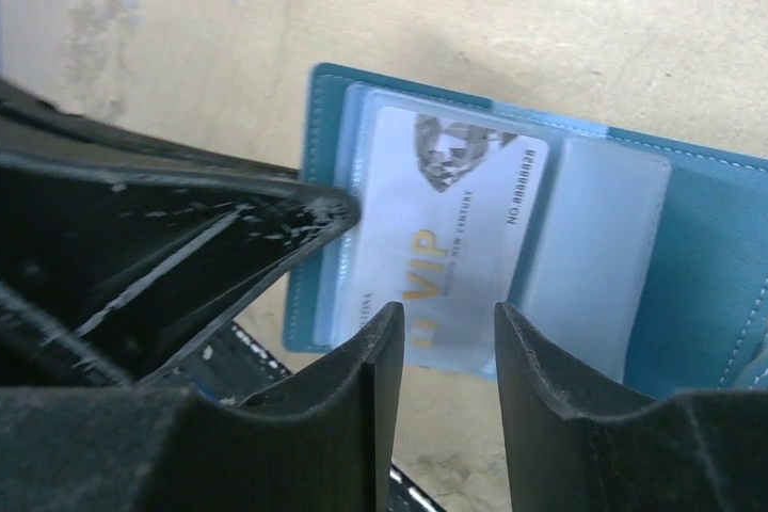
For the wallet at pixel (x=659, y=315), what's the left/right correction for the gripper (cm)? About 6.5 cm to the right, I think.
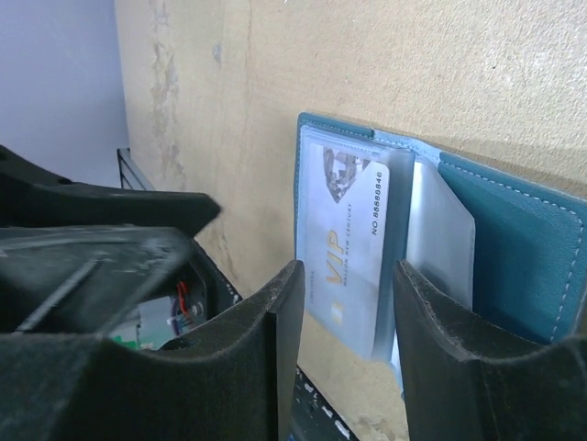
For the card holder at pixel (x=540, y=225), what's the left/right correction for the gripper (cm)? About 5.3 cm to the right, I think.
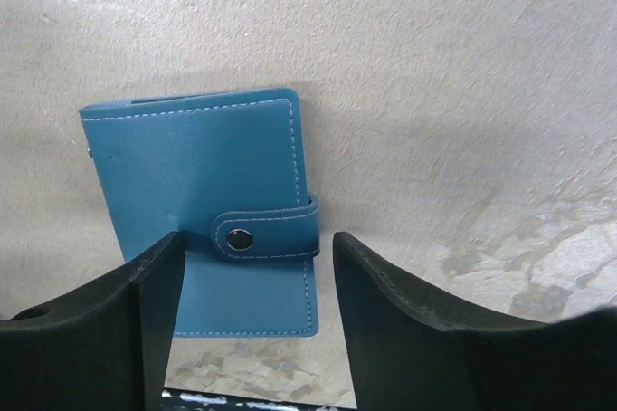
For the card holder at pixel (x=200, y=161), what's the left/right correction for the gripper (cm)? About 2.0 cm to the left, I think.
